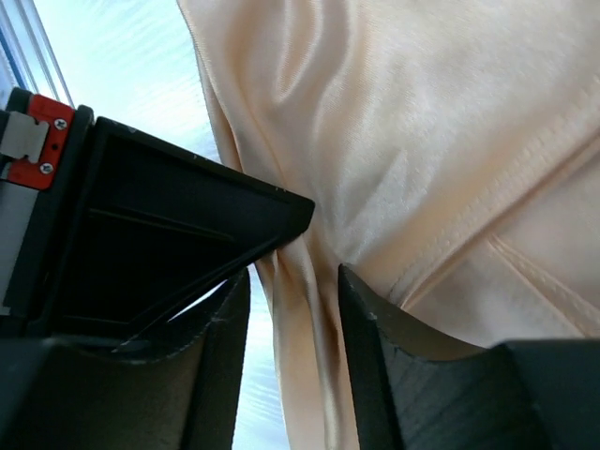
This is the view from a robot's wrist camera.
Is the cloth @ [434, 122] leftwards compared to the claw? no
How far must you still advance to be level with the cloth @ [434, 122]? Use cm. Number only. 1.4
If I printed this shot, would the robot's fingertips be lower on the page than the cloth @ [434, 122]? yes
